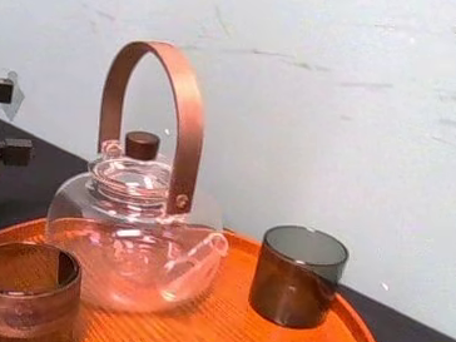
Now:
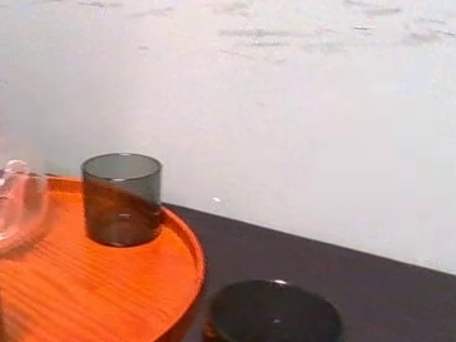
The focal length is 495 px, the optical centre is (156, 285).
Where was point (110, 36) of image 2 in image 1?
[308, 99]
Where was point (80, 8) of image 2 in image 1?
[282, 65]
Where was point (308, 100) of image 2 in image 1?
out of view
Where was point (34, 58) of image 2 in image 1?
[218, 103]
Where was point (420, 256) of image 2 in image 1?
out of view
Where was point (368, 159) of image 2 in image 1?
out of view
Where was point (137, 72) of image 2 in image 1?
[329, 139]
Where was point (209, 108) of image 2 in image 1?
[404, 193]
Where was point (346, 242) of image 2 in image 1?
out of view
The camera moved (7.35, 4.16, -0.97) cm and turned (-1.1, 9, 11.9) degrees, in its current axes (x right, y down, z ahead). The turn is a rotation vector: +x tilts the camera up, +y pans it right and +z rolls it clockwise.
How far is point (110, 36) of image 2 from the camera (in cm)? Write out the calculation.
Same point in image 1: (308, 99)
Lens distortion: small
With the camera's turn undone = (308, 99) rotated by (1.1, -9, -11.9) degrees = (186, 75)
Shift in x = 186 − 110 = 76 px
Pixels from centre = 186 − 156 = 30 px
Depth = (focal length × move right − pixels from centre × move ahead) ÷ shift = (495 × 7.35 − 30 × (-0.97)) ÷ 76 = (3638.25 − (-29.1)) ÷ 76 = 3667.35 ÷ 76 = 48.3 cm
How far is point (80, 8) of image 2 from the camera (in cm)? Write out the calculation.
Same point in image 1: (282, 65)
Lens distortion: small
With the camera's turn undone = (282, 65) rotated by (1.1, -9, -11.9) degrees = (155, 45)
Shift in x = 155 − 80 = 75 px
Pixels from centre = 155 − 156 = -1 px
Depth = (focal length × move right − pixels from centre × move ahead) ÷ shift = (495 × 7.35 − (-1) × (-0.97)) ÷ 75 = (3638.25 − 0.97) ÷ 75 = 3637.28 ÷ 75 = 48.5 cm
